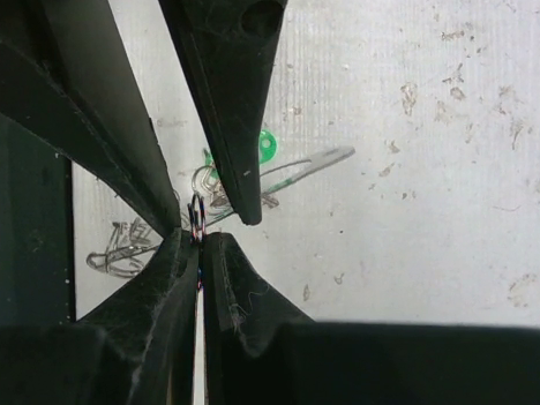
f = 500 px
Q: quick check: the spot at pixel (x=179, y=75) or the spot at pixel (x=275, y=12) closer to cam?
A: spot at pixel (x=275, y=12)
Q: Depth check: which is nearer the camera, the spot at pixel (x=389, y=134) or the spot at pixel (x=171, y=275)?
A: spot at pixel (x=171, y=275)
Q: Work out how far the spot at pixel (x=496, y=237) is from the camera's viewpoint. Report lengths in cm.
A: 35.8
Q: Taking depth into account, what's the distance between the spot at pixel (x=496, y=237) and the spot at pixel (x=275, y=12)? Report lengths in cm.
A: 31.7
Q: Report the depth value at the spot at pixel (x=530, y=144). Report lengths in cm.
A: 35.5
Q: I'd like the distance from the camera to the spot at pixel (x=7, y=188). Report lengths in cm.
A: 32.1
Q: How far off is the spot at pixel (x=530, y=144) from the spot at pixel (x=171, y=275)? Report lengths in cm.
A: 32.2
